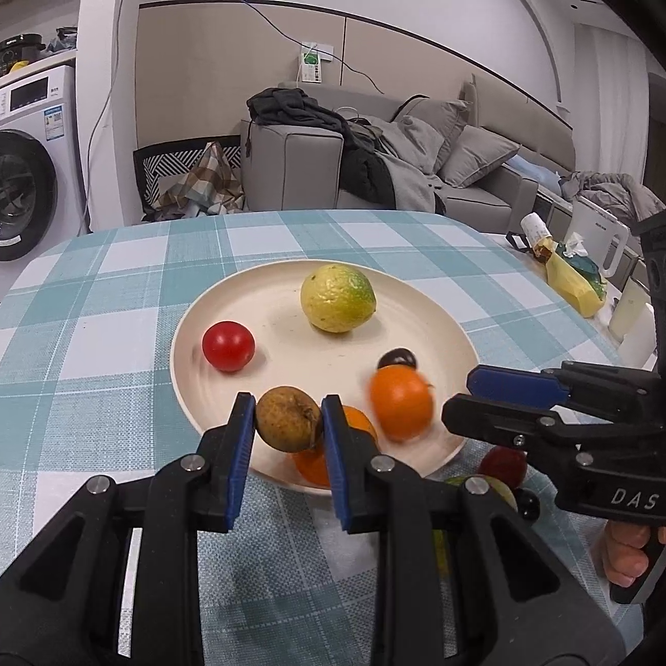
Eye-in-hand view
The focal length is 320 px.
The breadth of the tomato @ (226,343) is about 1.2 inches.
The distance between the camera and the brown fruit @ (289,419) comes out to 4.3 inches.
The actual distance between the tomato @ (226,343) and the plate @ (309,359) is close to 2.3 inches.
